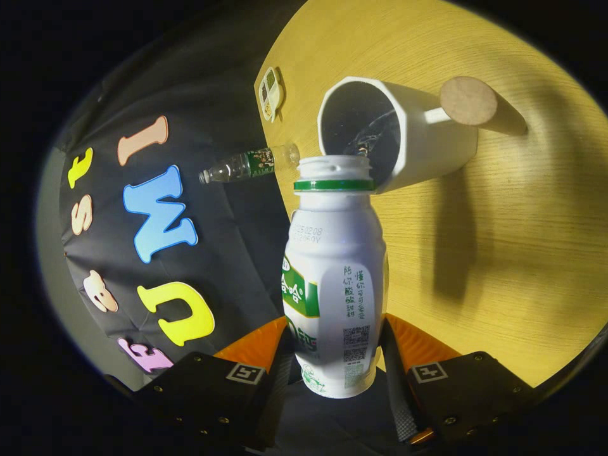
- farther from viewpoint the white cup @ [430, 142] vs the spot at pixel [416, 264]: the spot at pixel [416, 264]
- 3D distance between the spot at pixel [340, 169] and the round cork coaster @ [468, 100]: 60 mm
- distance from camera to the round cork coaster @ [468, 100]: 35 mm
- camera range to the white plastic bottle @ [335, 266]: 83 mm
- closer to viewer the spot at pixel [340, 169] vs the spot at pixel [334, 116]: the spot at pixel [340, 169]
